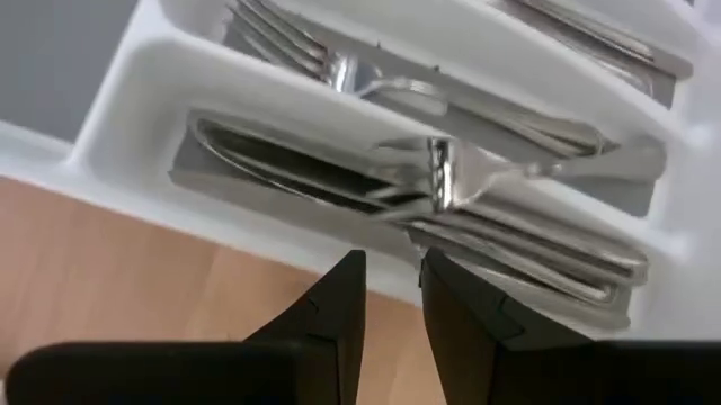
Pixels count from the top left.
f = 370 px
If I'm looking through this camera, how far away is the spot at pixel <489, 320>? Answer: 2.6 inches
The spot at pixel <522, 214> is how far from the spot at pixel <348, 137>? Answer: 3.5 inches
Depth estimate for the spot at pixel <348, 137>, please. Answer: 6.1 inches
